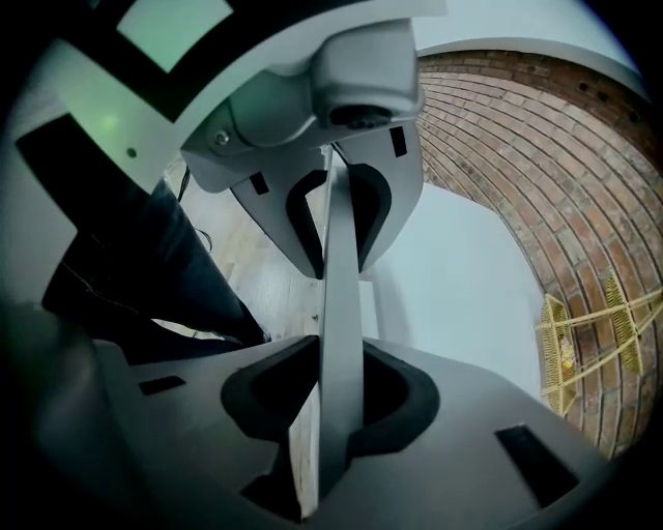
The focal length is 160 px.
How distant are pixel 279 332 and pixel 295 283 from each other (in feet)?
1.00

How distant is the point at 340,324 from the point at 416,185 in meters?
0.10

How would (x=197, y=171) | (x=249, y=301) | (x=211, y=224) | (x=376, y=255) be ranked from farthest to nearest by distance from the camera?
(x=211, y=224)
(x=249, y=301)
(x=376, y=255)
(x=197, y=171)

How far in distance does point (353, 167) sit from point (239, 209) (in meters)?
1.46

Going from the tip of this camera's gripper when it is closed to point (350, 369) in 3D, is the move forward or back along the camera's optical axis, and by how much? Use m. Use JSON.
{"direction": "back", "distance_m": 0.053}

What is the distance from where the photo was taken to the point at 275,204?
0.09m

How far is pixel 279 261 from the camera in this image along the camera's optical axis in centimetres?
100.1

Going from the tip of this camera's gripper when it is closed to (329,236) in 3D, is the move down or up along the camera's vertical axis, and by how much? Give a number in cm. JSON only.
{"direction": "up", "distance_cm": 6.8}

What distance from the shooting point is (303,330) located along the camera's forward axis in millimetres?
797

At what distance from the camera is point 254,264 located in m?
0.96

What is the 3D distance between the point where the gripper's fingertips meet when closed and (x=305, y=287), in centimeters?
84.4

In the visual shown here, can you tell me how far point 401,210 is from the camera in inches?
4.15

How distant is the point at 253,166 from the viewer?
0.07m

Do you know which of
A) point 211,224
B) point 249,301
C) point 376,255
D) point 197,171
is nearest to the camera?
point 197,171

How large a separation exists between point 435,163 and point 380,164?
1071 mm

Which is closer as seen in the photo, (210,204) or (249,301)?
(249,301)

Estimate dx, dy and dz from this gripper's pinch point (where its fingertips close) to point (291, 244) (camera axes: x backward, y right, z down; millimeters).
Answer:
(-8, -24, -67)

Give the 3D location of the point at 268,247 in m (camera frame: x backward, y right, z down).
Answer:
(-1.050, -0.450, -0.107)

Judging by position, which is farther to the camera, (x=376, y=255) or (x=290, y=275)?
(x=290, y=275)

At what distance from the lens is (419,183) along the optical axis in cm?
9.4

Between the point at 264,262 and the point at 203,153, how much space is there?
1005mm

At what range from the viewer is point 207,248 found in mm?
966

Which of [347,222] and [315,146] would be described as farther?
[347,222]

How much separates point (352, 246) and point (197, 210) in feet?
5.68

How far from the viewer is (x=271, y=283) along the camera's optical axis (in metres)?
0.92

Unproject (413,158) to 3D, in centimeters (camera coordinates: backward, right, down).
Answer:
(-8.2, 5.1, -6.6)

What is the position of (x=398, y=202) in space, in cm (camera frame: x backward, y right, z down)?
(-10.1, 4.5, -4.3)
